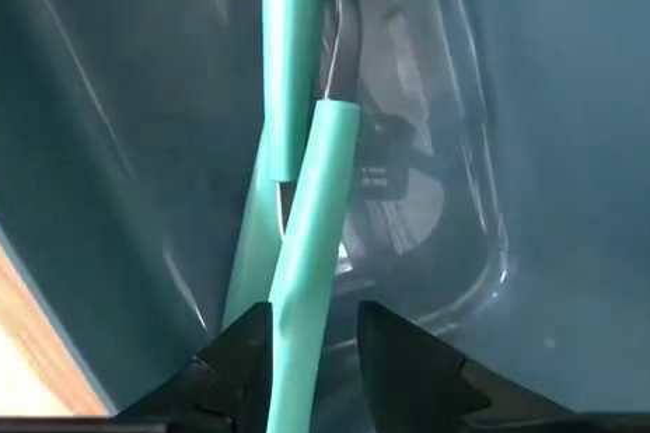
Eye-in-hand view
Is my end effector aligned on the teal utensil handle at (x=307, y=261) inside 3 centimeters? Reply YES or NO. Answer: YES.
